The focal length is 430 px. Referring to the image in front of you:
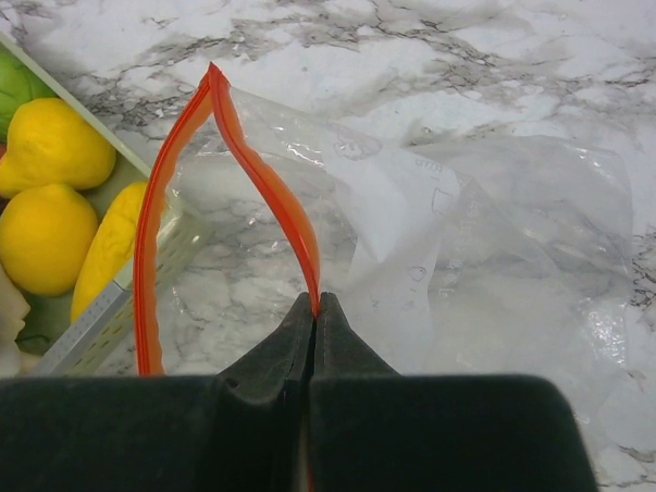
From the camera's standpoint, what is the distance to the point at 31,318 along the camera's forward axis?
1.120ft

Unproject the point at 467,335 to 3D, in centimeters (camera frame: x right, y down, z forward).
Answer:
(10.0, 6.4, 30.4)

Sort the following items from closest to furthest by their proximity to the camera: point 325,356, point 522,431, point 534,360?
point 522,431
point 325,356
point 534,360

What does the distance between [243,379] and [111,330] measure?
0.263 m

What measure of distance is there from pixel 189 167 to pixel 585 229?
12.22 inches

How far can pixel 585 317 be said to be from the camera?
0.294 meters

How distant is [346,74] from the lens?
1.146 feet

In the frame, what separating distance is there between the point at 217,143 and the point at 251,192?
0.175 ft

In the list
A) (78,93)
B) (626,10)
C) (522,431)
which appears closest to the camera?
(522,431)

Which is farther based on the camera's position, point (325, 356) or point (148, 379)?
point (325, 356)

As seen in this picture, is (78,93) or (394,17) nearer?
(394,17)

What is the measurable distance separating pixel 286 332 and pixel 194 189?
10.79 inches

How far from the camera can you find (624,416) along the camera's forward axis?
281 millimetres

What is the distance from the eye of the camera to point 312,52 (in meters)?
0.357

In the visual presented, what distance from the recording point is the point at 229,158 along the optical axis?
35.2 cm

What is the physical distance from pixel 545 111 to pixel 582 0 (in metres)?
0.099

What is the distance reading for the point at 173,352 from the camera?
33.3cm

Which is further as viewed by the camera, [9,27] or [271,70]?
[9,27]

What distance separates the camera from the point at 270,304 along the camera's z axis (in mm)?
328

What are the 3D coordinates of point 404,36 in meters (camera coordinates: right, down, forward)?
(0.063, -0.172, 0.348)

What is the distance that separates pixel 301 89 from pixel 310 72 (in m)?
0.017

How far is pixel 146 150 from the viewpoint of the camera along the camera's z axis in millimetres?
364

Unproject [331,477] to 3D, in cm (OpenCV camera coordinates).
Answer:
(0.0, 1.6, 2.9)
